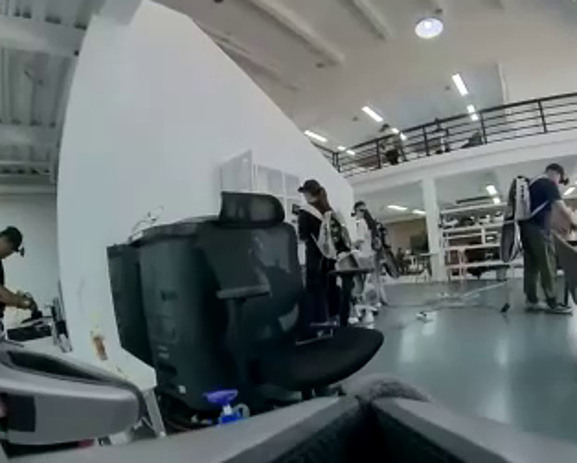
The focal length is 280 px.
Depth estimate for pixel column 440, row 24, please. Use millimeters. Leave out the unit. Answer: 3916
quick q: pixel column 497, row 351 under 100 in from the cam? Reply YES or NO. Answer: YES.
